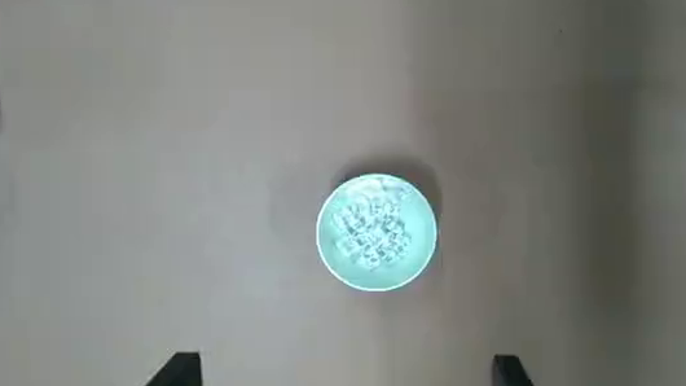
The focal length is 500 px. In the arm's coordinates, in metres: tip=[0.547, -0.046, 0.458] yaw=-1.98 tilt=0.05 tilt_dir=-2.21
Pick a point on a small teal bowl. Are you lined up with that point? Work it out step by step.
Small teal bowl: pixel (366, 189)
Going straight down, the gripper lands at: (358, 192)
Gap right in the picture ≈ 0.010 m
Gap up in the picture ≈ 0.003 m
Picture right, in the arm's axes = (cos(yaw), sin(yaw)) = (cos(-1.98), sin(-1.98)) = (-0.398, -0.917)
Picture up, in the arm's axes = (-sin(yaw), cos(yaw)) = (0.917, -0.398)
Move = gap right × picture right + gap up × picture up = 0.010 × (-0.398, -0.917) + 0.003 × (0.917, -0.398) = (-0.001, -0.010) m
New position = tip + move = (0.547, -0.046) + (-0.001, -0.010) = (0.546, -0.056) m
Distance to move = √((-0.001)² + (-0.010)²) = 0.010 m
Lined up (within 0.02 m)? 0.010 < 0.02, so yes
